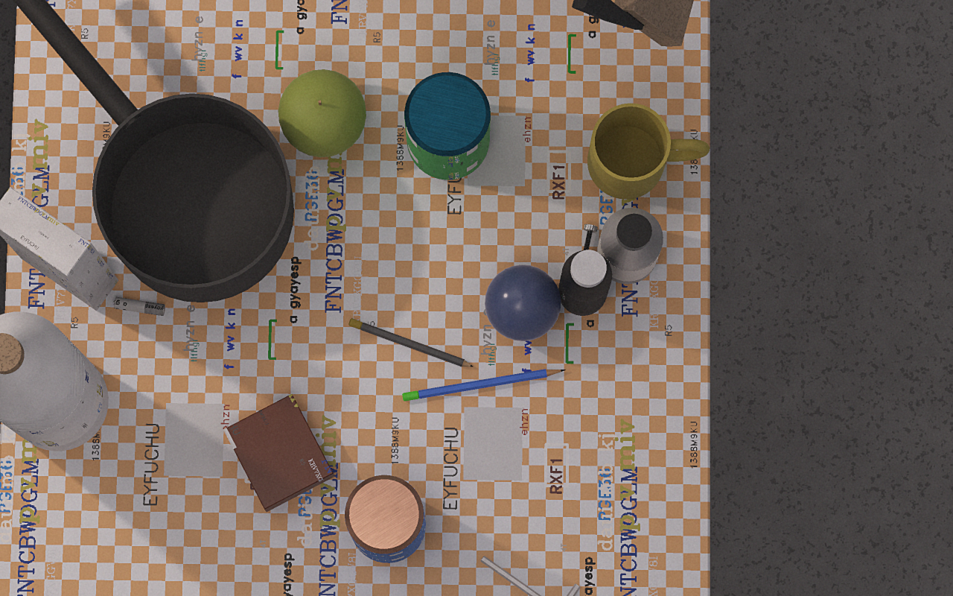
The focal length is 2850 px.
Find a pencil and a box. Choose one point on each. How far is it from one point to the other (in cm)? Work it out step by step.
Pencil: pixel (479, 384), depth ≈ 251.1 cm
Box: pixel (278, 453), depth ≈ 247.9 cm
Difference in the image plane ≈ 18.4 cm
Depth difference = 251.1 - 247.9 = 3.2 cm
Distance = √(difference in the image plane² + depth difference²) = √(18.4² + 3.2²) = 18.7 cm
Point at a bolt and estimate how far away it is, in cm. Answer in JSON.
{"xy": [589, 235], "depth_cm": 253.1}
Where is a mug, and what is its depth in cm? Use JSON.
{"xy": [635, 150], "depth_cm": 254.7}
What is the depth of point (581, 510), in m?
2.500
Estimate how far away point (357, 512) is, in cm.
237.7
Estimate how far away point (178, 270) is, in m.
2.529
